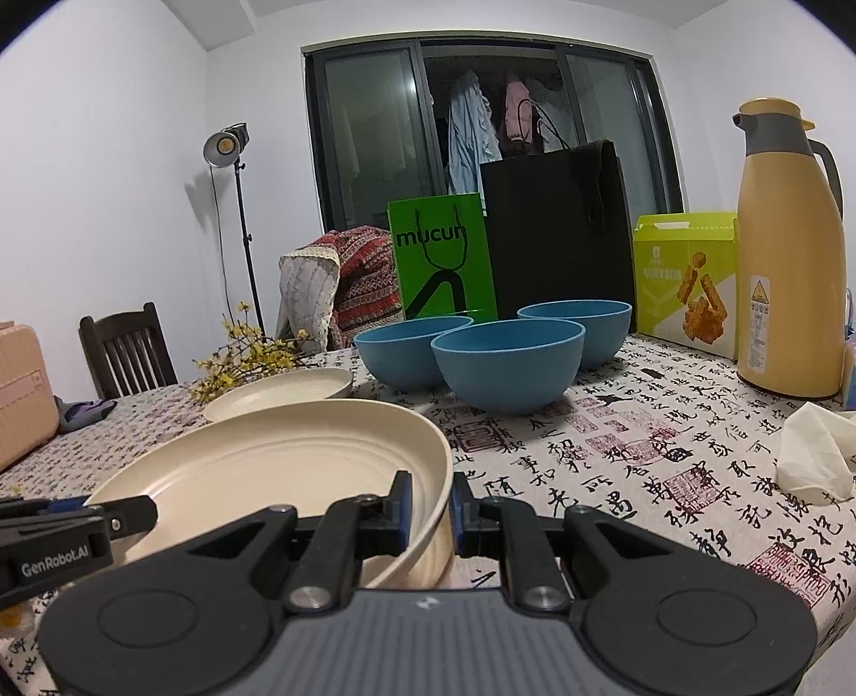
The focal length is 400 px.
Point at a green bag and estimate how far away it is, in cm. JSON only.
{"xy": [441, 255], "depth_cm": 70.7}
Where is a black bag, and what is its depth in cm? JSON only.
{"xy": [560, 237], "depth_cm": 63.9}
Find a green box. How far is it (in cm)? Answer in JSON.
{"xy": [685, 255], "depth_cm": 46.5}
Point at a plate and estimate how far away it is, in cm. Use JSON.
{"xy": [316, 383], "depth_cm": 55.8}
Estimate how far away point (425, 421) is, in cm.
18.1
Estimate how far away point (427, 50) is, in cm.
187.6
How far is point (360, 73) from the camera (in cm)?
183.3
